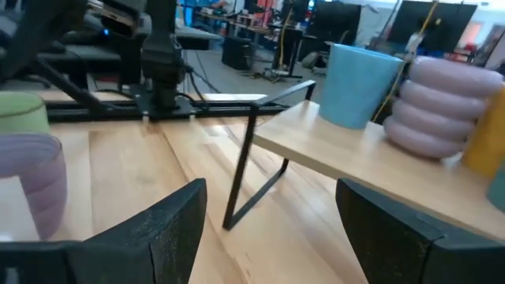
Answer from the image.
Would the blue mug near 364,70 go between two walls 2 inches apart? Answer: No.
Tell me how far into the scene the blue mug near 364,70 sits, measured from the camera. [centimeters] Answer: 31.1
